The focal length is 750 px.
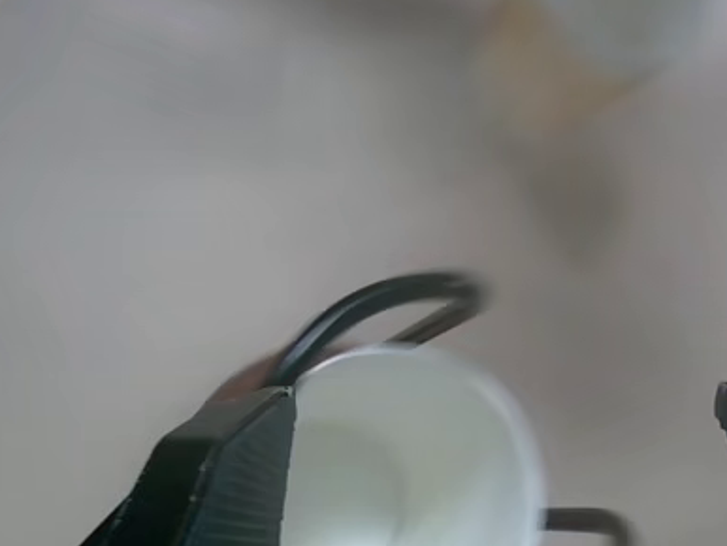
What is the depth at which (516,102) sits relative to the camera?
0.972 ft

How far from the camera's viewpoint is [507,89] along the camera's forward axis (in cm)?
29.4

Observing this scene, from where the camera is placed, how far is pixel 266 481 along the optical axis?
88 millimetres

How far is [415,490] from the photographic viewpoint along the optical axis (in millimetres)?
245

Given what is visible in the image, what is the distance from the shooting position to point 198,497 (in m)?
0.069

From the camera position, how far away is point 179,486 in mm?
70

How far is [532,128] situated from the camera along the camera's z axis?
31.2cm
